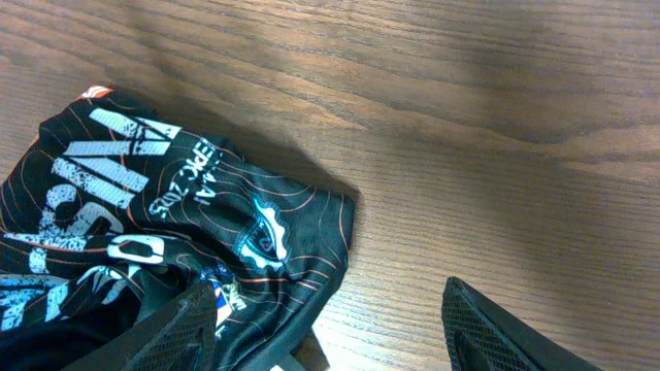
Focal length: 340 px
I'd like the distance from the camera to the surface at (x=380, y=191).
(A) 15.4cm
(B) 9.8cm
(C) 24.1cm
C
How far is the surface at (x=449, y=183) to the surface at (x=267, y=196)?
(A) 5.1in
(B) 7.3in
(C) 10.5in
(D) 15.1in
A
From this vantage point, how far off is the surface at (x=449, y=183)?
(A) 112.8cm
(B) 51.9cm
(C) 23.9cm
C
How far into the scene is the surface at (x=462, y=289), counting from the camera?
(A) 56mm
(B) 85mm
B
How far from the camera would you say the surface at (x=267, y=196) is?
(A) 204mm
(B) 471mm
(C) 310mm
A
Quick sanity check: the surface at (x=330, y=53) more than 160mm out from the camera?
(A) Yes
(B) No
A
